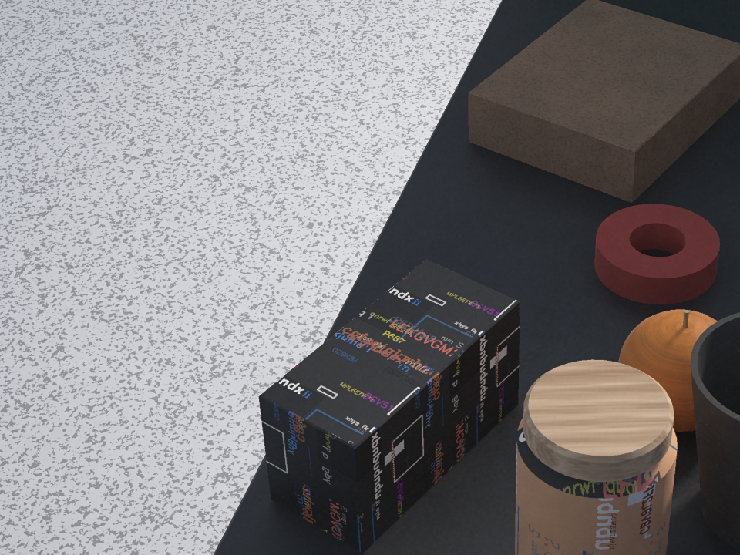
distance between the point at x=664, y=92 and the jar at x=594, y=462:
40.6 cm
distance between the box at x=391, y=402 and the point at x=205, y=503:
100.7 cm
distance between the point at x=613, y=135 and the point at x=612, y=287:
10.8 cm
distance between the point at x=344, y=95 and the point at x=378, y=177:
21.9 cm
distance from camera to the box at x=391, y=402:
73.9 cm
the point at x=205, y=503 vs the jar at x=594, y=462 closest:
The jar at x=594, y=462
